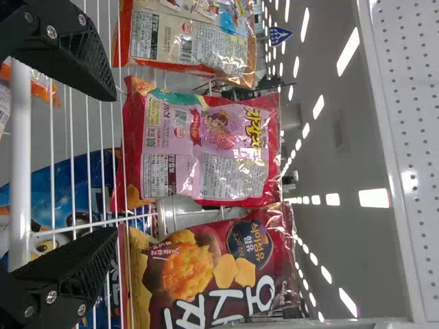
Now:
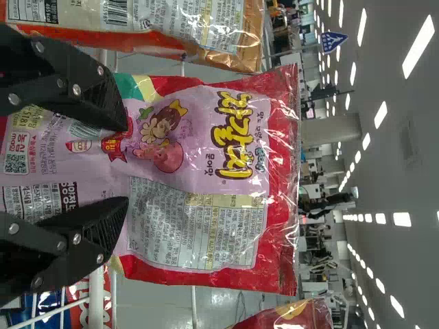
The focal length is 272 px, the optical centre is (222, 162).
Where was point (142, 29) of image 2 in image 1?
[196, 63]
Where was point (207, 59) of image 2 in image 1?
[227, 80]
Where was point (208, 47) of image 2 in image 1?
[229, 74]
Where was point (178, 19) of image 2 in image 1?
[216, 60]
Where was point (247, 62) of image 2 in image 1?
[248, 82]
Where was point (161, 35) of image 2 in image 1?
[204, 66]
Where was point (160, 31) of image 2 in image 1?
[205, 65]
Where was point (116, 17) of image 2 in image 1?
[185, 57]
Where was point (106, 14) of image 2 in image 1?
[181, 55]
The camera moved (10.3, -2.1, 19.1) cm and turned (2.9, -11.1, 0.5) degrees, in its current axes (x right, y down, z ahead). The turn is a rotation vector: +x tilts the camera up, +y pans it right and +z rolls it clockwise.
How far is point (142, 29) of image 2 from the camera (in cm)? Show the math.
Match in image 1: (196, 63)
Lens distortion: small
With the camera's turn undone = (196, 63) rotated by (-2.9, 11.1, -0.5) degrees = (248, 78)
Disparity in x = 248 - 142 = 106 px
Pixels from centre = 248 - 222 = 26 px
Depth = (focal length * move right - pixels from centre * move ahead) / disparity = (272 * 10.3 - 26 * 19.1) / 106 = (2801.6 - 496.6) / 106 = 2305 / 106 = 21.7 cm
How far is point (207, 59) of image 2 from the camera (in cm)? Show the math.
Match in image 1: (227, 80)
Lens distortion: small
With the camera's turn undone = (227, 80) rotated by (-2.9, 11.1, -0.5) degrees = (279, 93)
Disparity in x = 279 - 207 = 72 px
Pixels from centre = 279 - 222 = 57 px
Depth = (focal length * move right - pixels from centre * move ahead) / disparity = (272 * 10.3 - 57 * 19.1) / 72 = (2801.6 - 1088.7) / 72 = 1712.9 / 72 = 23.8 cm
